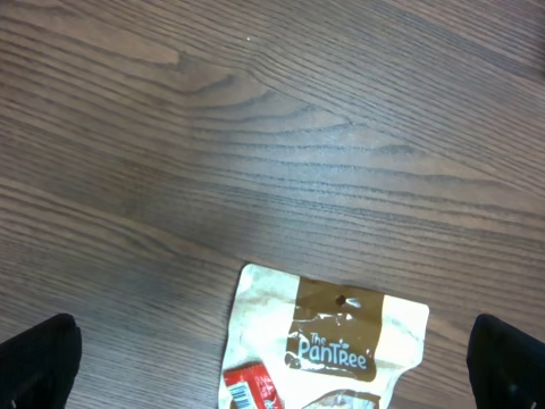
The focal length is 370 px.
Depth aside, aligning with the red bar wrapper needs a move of 2 cm left and 17 cm down.
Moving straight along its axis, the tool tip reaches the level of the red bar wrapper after 12 cm.
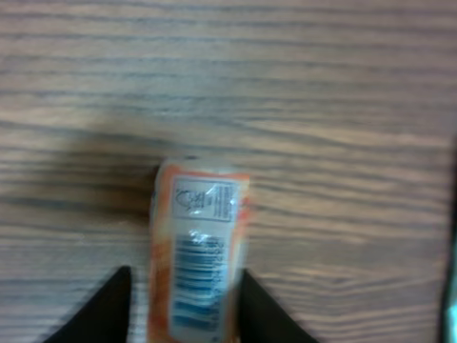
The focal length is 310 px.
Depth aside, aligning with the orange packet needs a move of 0 cm right and 3 cm up.
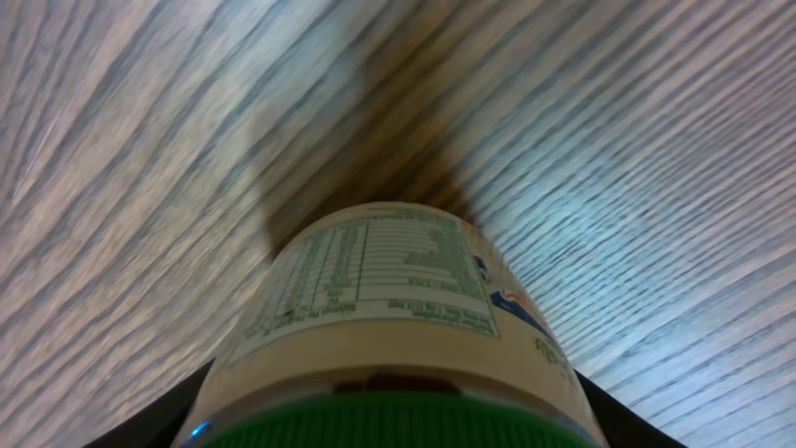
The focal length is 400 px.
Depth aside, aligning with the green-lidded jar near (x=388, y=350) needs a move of 0 cm left and 3 cm up.
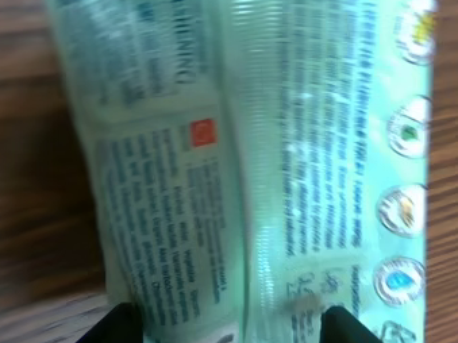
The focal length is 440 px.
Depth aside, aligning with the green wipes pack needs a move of 0 cm right and 6 cm up.
